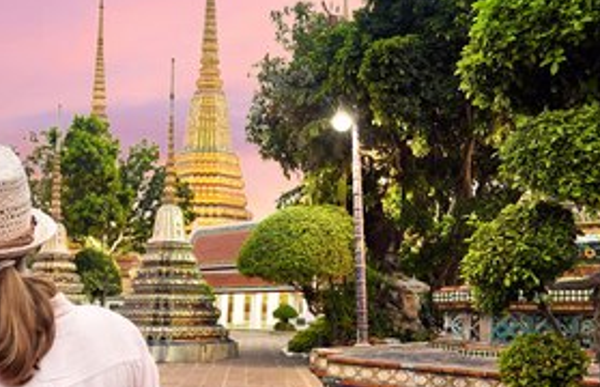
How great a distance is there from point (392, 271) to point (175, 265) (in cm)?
524

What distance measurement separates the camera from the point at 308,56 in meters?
16.9

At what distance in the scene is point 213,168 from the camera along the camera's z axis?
35.7 m

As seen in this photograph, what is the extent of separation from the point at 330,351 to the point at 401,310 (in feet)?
33.5

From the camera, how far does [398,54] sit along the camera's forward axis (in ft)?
47.9

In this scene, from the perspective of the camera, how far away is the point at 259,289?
28.5 m

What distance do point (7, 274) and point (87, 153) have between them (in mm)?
26376

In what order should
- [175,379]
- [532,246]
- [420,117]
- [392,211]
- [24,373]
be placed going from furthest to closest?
[392,211], [420,117], [175,379], [532,246], [24,373]

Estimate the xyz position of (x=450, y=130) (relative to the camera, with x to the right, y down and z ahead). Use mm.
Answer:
(3163, -1336, 15966)

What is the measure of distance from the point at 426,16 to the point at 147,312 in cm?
909

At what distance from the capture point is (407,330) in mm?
16375

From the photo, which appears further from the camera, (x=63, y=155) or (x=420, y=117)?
(x=63, y=155)

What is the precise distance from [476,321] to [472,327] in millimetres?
96

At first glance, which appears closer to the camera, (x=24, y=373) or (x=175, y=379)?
(x=24, y=373)

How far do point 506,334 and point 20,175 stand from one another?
22.9 ft

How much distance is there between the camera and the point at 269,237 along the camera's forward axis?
1564 centimetres

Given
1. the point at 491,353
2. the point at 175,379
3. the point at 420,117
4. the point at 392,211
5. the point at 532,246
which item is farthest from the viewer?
the point at 392,211

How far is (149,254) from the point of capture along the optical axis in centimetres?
1834

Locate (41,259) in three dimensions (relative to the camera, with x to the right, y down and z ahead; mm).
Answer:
(-7412, 1886, 20971)

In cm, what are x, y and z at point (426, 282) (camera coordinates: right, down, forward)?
(283, 202, 1693)

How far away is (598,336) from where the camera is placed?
3170 mm

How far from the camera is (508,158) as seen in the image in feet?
10.6

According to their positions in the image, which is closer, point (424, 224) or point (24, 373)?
point (24, 373)
